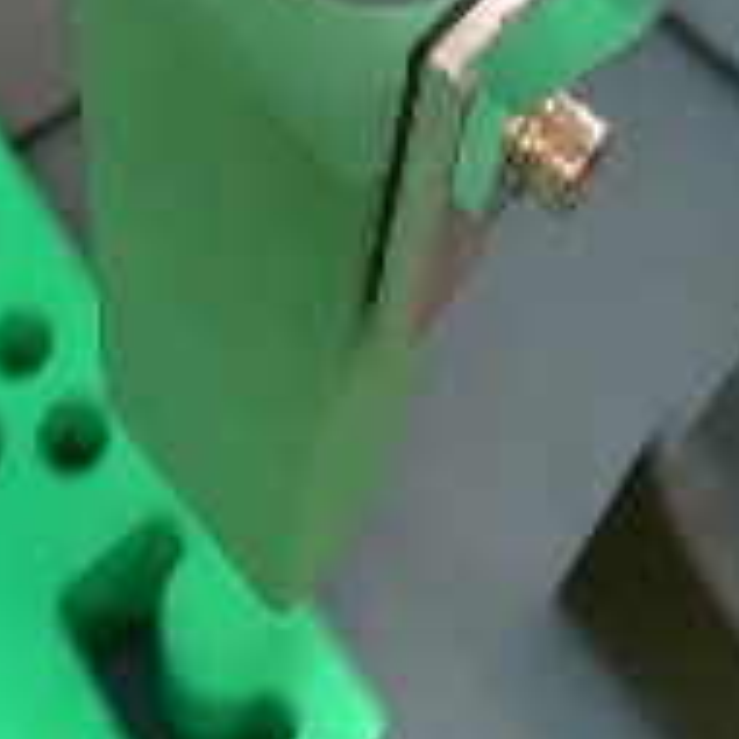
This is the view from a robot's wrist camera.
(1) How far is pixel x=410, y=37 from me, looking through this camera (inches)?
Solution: 5.0 inches
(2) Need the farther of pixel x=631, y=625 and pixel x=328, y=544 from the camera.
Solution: pixel x=631, y=625
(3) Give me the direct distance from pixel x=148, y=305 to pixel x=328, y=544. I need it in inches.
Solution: 2.1 inches
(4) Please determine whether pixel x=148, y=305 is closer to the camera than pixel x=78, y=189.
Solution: yes
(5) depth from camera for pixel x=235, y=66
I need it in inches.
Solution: 4.7 inches
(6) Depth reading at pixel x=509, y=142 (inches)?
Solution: 4.2 inches
